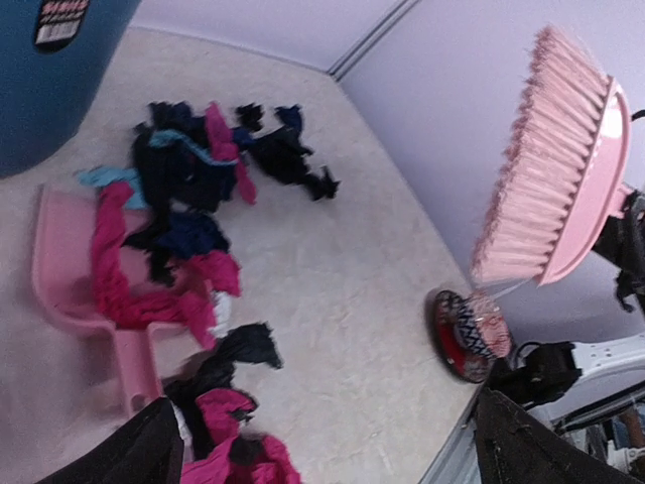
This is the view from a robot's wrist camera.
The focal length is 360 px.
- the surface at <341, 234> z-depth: 19 in
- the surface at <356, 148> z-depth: 26 in
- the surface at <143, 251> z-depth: 11 in
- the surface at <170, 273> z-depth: 10 in
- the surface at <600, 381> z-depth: 23 in
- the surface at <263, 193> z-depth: 16 in
